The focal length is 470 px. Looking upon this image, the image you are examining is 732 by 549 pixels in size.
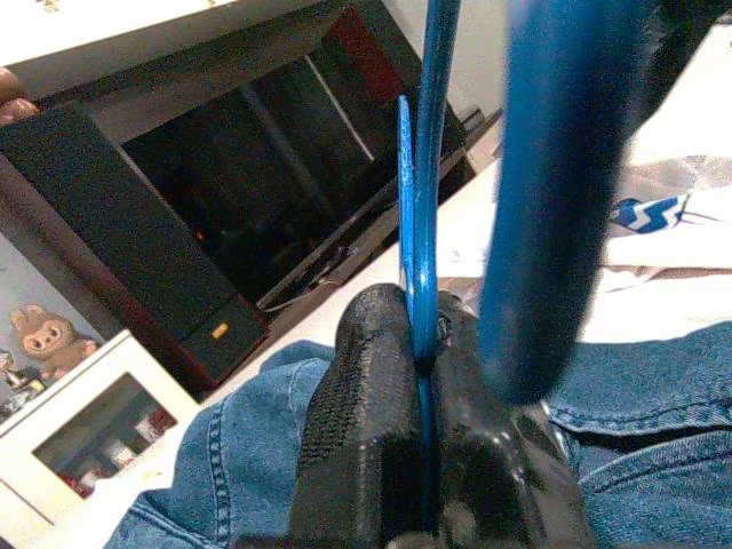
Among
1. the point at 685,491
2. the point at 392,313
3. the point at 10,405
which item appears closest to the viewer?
the point at 392,313

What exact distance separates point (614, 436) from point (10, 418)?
49.06 inches

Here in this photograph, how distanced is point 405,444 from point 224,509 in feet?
0.613

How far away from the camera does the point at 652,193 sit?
29.8 cm

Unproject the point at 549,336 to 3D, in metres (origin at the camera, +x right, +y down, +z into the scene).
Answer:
(0.023, 0.008, 0.061)

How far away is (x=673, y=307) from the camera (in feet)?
0.728

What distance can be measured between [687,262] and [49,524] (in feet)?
4.190

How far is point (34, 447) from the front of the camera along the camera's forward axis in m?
1.022

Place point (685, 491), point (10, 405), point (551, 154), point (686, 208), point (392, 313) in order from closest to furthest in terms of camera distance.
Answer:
point (551, 154) → point (392, 313) → point (685, 491) → point (686, 208) → point (10, 405)

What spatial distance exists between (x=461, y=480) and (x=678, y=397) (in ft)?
0.439

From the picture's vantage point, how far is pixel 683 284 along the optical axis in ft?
0.757

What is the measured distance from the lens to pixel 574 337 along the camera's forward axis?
0.203 ft

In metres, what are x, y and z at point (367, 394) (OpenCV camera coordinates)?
(0.000, 0.016, 0.063)

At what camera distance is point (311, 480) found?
2.31 inches

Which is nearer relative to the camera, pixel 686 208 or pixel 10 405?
pixel 686 208

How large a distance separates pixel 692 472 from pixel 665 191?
215 millimetres

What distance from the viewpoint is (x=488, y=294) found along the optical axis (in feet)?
0.208

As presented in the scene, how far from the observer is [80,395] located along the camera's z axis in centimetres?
109.1

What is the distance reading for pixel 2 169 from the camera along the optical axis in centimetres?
119.7

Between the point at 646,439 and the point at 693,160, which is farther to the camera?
the point at 693,160

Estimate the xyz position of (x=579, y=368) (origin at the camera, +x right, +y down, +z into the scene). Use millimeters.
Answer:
(101, 45, 225)

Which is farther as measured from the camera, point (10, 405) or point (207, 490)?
point (10, 405)

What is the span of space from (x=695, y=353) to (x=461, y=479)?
160mm
